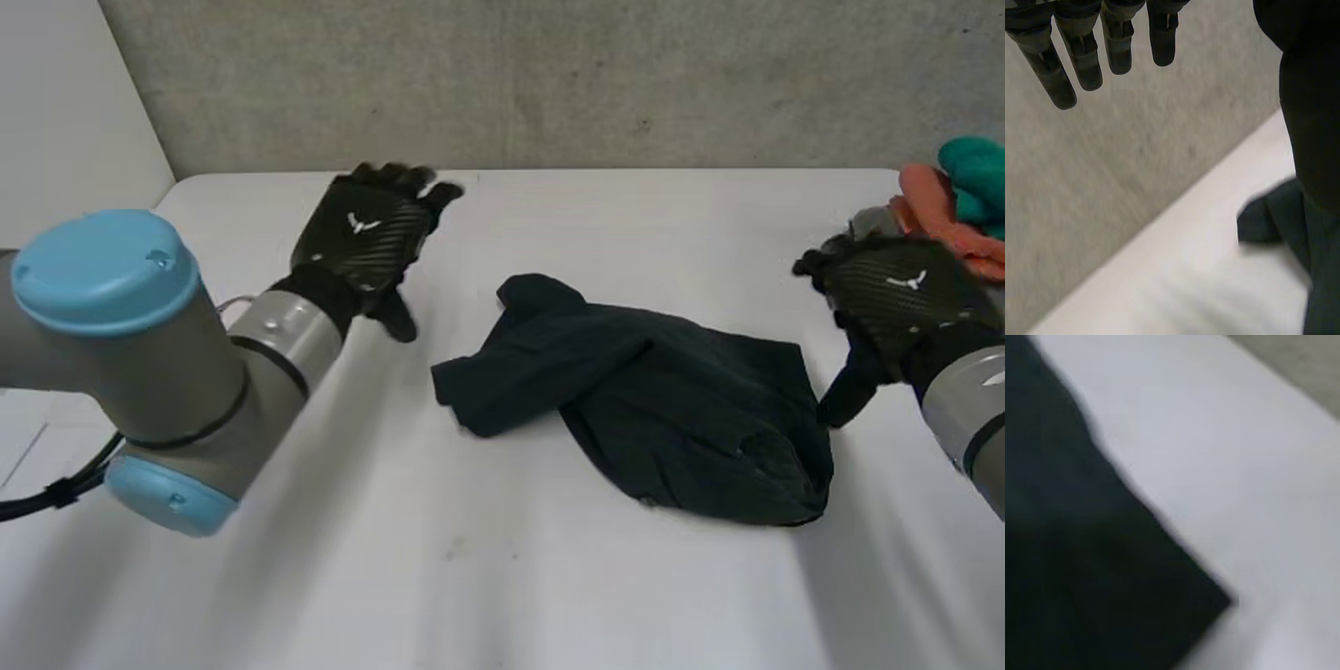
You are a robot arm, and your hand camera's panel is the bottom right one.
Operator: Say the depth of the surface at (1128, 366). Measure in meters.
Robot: 0.501 meters.
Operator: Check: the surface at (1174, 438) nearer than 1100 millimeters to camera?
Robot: Yes.
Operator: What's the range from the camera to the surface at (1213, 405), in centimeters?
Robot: 53.1 centimeters.
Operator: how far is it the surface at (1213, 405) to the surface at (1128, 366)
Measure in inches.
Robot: 3.2 inches.
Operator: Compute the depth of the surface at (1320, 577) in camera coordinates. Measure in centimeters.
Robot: 40.8 centimeters.
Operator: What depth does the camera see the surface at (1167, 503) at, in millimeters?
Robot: 383 millimeters.
